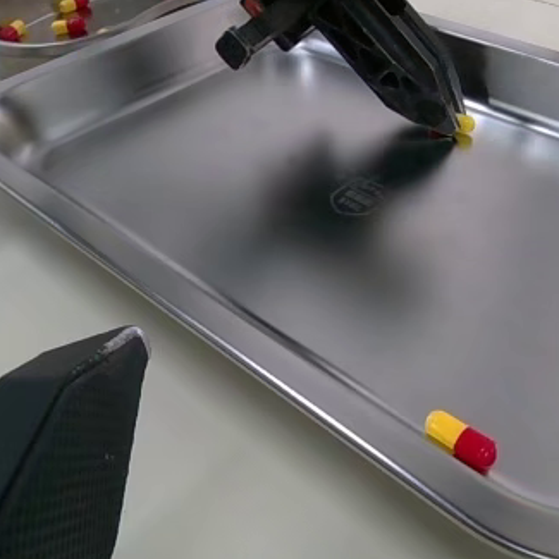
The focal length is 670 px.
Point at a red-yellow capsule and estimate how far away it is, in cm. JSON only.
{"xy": [460, 439], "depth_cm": 17.1}
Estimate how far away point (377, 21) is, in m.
0.26
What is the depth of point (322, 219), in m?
0.25
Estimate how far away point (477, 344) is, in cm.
20.4
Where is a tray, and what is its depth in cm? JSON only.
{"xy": [203, 184], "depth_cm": 27.2}
